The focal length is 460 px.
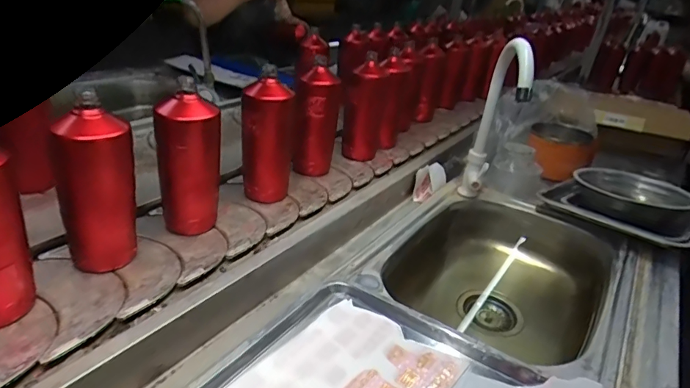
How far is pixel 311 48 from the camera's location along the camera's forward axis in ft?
3.587

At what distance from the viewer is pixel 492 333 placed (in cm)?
71.0

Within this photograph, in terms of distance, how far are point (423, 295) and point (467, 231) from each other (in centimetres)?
16.5

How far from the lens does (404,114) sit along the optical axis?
46.75 inches

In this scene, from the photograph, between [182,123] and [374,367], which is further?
[182,123]

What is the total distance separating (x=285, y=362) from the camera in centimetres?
49.1

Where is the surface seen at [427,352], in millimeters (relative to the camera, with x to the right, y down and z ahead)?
(95, 182, 527)

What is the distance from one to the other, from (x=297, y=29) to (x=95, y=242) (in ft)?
4.417

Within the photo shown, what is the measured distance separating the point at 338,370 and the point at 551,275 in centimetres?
50.4

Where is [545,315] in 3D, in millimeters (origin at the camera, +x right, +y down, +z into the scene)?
(357, 216, 814)

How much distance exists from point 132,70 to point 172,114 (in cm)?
103.2

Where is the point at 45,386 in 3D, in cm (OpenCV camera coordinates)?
(-26.5, 17.0, 40.6)

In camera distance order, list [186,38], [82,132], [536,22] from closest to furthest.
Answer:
[82,132], [186,38], [536,22]

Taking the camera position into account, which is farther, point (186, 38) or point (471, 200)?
point (186, 38)

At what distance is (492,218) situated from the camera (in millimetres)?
943

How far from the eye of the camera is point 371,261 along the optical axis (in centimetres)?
70.4

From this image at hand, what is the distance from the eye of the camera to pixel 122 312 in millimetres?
500

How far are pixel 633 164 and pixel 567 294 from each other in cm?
64.7

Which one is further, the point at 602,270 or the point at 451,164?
the point at 451,164

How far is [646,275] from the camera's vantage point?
0.725m

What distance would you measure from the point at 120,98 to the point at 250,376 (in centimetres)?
113.6

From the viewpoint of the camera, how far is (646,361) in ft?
1.804

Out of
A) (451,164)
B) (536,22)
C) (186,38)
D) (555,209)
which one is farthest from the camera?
(536,22)
